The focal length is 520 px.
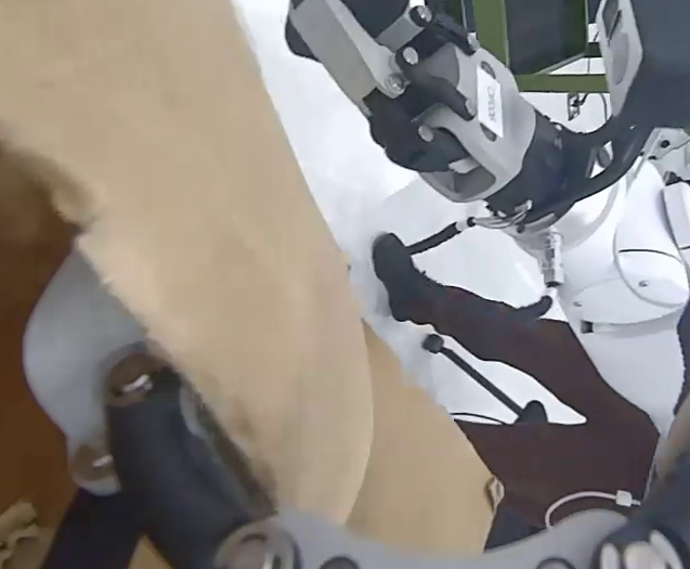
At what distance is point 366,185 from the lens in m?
0.442

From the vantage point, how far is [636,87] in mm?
155

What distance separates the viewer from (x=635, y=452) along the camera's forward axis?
2.829 ft

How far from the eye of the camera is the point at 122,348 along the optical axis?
9.0cm

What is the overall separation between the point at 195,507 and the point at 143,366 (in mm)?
25

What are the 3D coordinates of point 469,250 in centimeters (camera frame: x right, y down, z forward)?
(39.2, -10.4, 161.7)

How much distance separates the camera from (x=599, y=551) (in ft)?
0.184

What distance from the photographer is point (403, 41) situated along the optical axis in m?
0.223

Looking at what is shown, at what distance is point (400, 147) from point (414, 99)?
22 millimetres

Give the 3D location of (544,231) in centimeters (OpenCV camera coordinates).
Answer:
(10.7, -2.8, 26.7)

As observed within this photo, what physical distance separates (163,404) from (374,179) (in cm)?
38.4

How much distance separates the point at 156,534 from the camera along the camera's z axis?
0.239ft

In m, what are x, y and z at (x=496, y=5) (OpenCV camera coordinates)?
(0.234, -0.443, 0.753)

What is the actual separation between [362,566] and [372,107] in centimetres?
18.4

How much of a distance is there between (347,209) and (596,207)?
22.3 cm

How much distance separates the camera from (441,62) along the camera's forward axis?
23.0 cm

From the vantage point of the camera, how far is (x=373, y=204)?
17.84 inches

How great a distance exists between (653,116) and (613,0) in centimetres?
4.9
